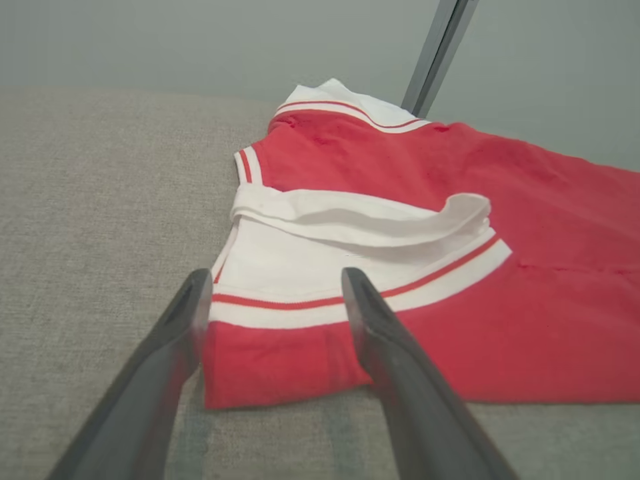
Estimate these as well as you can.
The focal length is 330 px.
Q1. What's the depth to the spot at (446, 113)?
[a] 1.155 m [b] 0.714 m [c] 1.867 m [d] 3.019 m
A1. [b]

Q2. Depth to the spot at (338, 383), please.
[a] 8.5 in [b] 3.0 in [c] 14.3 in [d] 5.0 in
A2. [d]

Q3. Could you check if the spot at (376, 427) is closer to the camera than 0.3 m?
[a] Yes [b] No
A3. [a]

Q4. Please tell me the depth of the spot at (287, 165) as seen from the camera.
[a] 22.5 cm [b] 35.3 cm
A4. [a]

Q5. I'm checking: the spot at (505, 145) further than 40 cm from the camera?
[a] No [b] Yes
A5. [a]

